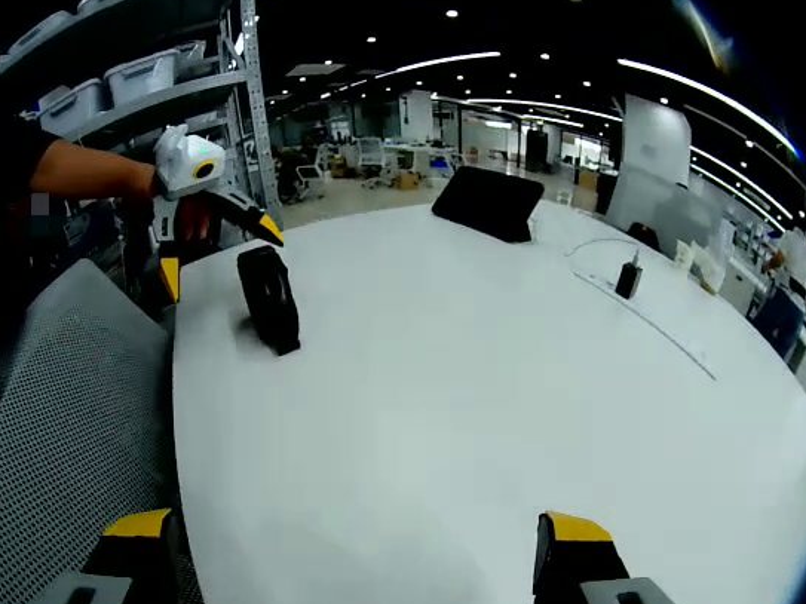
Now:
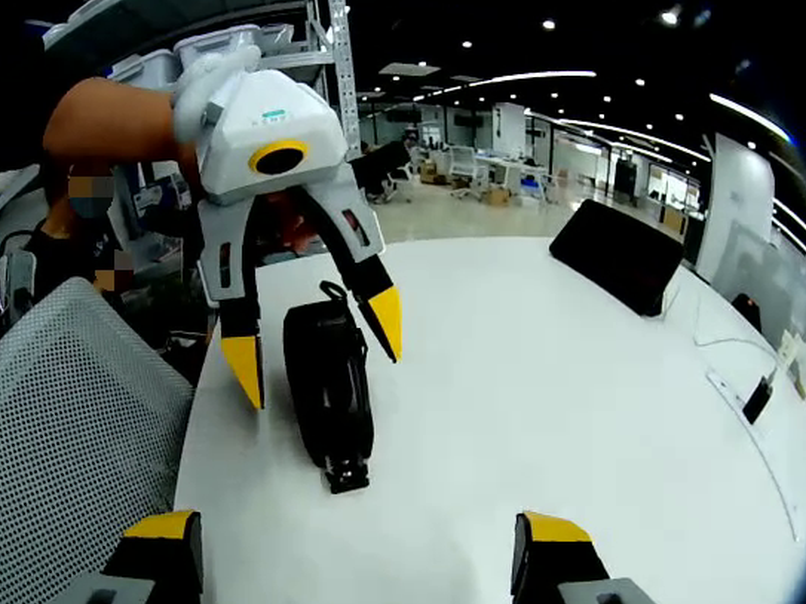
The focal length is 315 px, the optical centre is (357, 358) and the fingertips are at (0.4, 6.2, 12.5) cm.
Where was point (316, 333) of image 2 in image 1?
[258, 258]
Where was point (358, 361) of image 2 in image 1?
[284, 275]
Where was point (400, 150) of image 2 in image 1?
[308, 149]
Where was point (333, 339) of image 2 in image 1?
[267, 259]
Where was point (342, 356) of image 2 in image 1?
[275, 269]
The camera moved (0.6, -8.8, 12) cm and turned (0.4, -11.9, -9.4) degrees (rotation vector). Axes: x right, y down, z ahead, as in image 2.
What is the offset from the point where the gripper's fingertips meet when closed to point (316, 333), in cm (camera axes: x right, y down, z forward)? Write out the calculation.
In image 1: (258, 258)
Lens distortion: too large to triangulate
Estimated depth ~ 18.0 cm
Right of the camera = (x - centre x) * depth / focal length = (316 - 357) * 18.0 / 315 = -2.3 cm
Down from the camera = (y - centre y) * depth / focal length = (333 - 358) * 18.0 / 315 = -1.4 cm
Offset = (right, down, depth) - fingertips = (-2.3, -1.4, 18.0) - (0.4, 6.2, 12.5) = (-2.7, -7.6, 5.5) cm
Between the fingers? no
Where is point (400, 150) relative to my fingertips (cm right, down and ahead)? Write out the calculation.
In image 1: (308, 149)
Lens distortion: too large to triangulate
Estimated depth ~ 18.0 cm
Right of the camera ~ 2.9 cm
Down from the camera ~ -14.2 cm
Offset = (right, down, depth) - fingertips = (2.9, -14.2, 18.0) - (0.4, 6.2, 12.5) = (2.5, -20.4, 5.5) cm
Between the fingers? no
